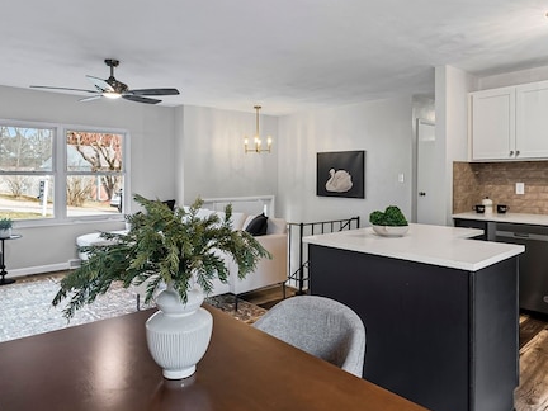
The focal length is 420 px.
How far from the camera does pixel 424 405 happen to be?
213 cm

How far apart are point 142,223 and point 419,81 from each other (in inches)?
166

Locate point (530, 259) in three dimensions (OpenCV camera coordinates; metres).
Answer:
(2.31, 0.48, 3.63)

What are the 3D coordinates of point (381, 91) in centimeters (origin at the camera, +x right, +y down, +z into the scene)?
(137, -145, 516)

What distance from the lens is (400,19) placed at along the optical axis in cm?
280

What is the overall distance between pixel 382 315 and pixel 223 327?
1051 mm

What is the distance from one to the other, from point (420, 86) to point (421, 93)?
15.1 inches

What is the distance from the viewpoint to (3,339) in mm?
3529

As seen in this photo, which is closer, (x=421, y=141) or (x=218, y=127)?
(x=421, y=141)

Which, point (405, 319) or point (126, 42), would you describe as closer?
point (405, 319)

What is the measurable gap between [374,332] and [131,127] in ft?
16.8

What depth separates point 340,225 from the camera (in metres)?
6.22

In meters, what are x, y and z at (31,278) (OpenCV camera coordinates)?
(-3.02, 0.90, 5.43)

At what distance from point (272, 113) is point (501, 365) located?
220 inches

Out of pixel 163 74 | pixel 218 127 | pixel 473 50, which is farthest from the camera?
pixel 218 127

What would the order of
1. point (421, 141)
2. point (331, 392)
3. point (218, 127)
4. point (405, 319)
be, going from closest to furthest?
point (331, 392)
point (405, 319)
point (421, 141)
point (218, 127)

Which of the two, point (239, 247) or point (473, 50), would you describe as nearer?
point (239, 247)

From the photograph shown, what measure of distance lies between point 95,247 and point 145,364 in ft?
1.24

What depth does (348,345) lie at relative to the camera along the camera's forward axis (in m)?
1.35

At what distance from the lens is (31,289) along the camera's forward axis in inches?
194

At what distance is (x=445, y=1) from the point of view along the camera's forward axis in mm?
2497

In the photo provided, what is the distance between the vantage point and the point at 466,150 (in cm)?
417

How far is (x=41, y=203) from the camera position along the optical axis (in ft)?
18.7
